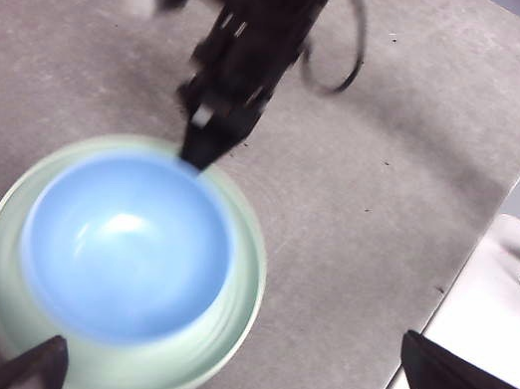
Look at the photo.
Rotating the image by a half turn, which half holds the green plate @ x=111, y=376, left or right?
Right.
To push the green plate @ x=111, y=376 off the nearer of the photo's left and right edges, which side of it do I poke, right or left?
Right.
